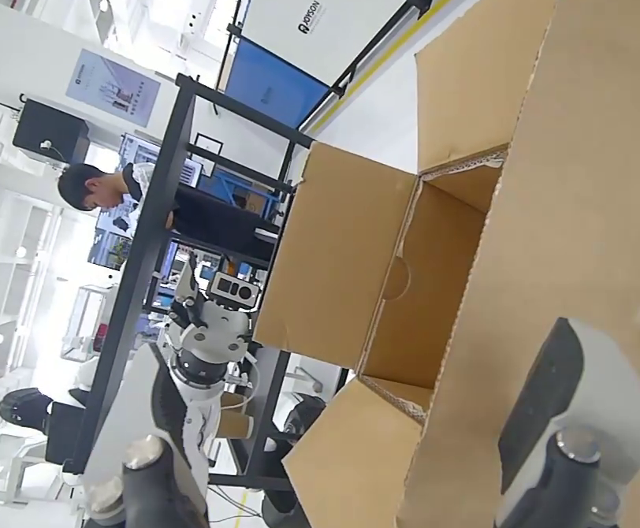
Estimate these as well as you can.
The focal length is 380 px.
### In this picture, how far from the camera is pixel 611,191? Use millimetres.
128 millimetres

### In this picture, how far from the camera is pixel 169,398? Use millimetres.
99 millimetres

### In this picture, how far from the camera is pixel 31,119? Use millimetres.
3128 millimetres

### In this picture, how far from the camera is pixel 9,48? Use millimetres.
3113 millimetres

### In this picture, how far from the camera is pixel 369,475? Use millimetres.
282 millimetres

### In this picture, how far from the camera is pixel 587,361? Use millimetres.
74 millimetres

